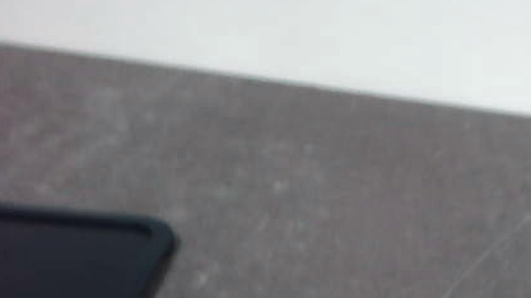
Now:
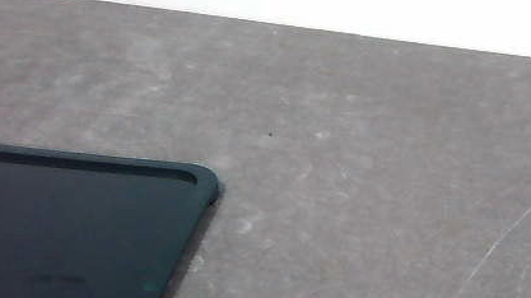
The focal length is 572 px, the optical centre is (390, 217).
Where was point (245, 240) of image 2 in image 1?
[199, 293]
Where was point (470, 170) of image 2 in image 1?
[424, 219]
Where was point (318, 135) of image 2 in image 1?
[276, 186]
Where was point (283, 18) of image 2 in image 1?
[243, 70]
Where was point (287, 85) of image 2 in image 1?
[246, 136]
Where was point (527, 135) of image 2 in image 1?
[479, 185]
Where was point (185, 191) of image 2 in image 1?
[140, 245]
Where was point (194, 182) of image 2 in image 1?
[149, 235]
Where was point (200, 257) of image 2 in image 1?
out of view
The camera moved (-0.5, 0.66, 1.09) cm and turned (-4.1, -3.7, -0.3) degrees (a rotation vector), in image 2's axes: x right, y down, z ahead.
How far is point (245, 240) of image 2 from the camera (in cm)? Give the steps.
In image 1: (199, 293)
Lens distortion: small
Corrected for the turn = (199, 293) rotated by (4.1, 3.7, 0.3) degrees = (240, 250)
Parallax in y = 250 - 240 = 10 px
Pixels from centre = 250 - 217 = 33 px
Depth = (focal length * move down - pixels from centre * move ahead) / parallax = (572 * 0.66 - 33 * 1.09) / 10 = (377.52 - 35.97) / 10 = 341.55 / 10 = 34.2 cm
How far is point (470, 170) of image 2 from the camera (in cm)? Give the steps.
In image 1: (424, 219)
Lens distortion: small
Corrected for the turn = (424, 219) rotated by (4.1, 3.7, 0.3) degrees = (461, 178)
Parallax in x = 461 - 470 = -9 px, too small to triangulate
Depth by eye ≈ 43.5 cm
